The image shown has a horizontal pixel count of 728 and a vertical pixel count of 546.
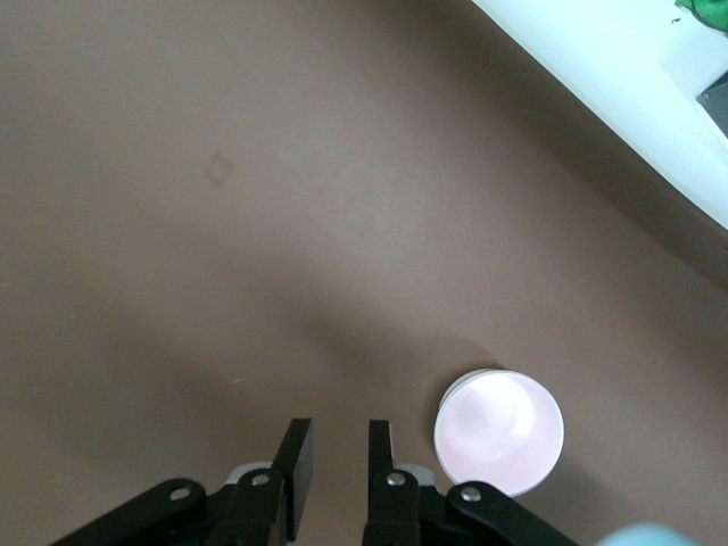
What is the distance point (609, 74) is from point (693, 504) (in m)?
0.458

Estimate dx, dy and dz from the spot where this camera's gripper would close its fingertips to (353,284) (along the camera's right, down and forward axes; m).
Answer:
(-0.004, -0.055, 0.276)

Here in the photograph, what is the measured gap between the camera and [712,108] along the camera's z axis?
427 mm

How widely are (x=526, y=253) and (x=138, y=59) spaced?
1.377 ft

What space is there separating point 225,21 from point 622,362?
0.520 meters

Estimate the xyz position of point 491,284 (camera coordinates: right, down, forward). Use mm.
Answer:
(125, 7, 443)

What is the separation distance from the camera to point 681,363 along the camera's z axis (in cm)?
45.5

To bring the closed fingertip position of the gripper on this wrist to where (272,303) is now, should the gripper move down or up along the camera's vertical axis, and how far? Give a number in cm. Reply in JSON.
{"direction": "up", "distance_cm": 3.7}

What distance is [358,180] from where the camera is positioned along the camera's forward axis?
43.1 centimetres

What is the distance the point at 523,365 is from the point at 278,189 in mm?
305

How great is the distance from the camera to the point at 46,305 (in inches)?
17.17

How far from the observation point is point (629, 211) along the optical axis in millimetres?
439

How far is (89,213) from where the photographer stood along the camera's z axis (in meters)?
0.428

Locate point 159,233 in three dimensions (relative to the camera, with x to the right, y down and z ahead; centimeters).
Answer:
(-20.4, -4.3, 43.2)

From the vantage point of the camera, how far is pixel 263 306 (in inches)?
17.36

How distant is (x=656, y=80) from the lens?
1.393 ft

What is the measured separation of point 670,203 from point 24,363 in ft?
2.200

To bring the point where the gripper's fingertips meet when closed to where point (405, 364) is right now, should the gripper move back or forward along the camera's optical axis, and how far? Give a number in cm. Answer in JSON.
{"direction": "forward", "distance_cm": 28.5}

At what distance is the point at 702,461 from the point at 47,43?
781 millimetres

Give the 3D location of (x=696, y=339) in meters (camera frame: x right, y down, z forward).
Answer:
(0.341, 0.064, 0.453)

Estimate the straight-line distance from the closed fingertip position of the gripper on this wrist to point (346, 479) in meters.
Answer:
0.332

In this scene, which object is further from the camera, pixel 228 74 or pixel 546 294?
pixel 546 294

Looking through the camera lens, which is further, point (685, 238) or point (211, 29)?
point (685, 238)

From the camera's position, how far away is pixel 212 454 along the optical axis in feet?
1.491
